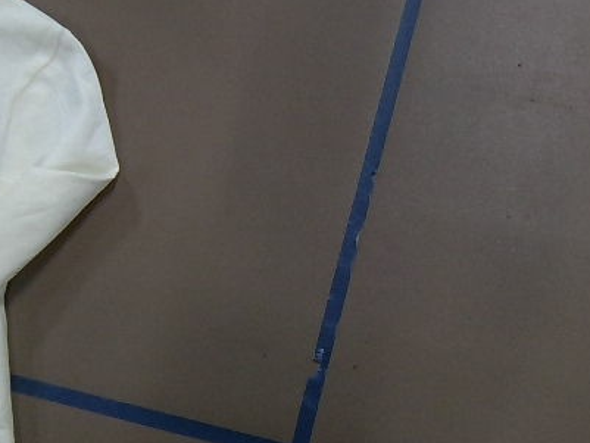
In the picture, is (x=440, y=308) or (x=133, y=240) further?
(x=133, y=240)

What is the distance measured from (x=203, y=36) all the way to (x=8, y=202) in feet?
0.53

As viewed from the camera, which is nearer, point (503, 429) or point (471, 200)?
point (503, 429)

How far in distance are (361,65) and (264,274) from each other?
147mm

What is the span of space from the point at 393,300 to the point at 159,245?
0.15m

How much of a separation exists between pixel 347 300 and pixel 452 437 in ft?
0.33

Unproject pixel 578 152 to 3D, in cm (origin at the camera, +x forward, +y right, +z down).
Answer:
(40.7, 17.4, -4.3)

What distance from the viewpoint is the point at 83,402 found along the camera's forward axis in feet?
1.36

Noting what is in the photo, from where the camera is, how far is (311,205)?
1.387 ft

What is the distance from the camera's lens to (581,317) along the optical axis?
15.13 inches

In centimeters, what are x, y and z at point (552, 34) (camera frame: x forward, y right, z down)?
(42.6, 16.3, -11.8)

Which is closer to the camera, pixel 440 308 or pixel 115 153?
pixel 440 308

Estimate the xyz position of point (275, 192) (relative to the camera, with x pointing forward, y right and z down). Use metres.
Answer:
(0.428, -0.012, -0.018)

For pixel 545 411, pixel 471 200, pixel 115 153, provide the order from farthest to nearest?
1. pixel 115 153
2. pixel 471 200
3. pixel 545 411

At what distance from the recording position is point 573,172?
1.327 feet

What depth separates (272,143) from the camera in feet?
1.43

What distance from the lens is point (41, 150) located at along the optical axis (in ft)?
1.49

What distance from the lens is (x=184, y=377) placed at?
0.41 metres

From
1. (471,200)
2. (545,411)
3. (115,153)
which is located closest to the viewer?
(545,411)

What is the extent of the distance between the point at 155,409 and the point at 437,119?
246mm

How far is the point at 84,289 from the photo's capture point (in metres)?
0.43

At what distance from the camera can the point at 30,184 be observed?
427 millimetres

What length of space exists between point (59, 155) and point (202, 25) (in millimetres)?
124
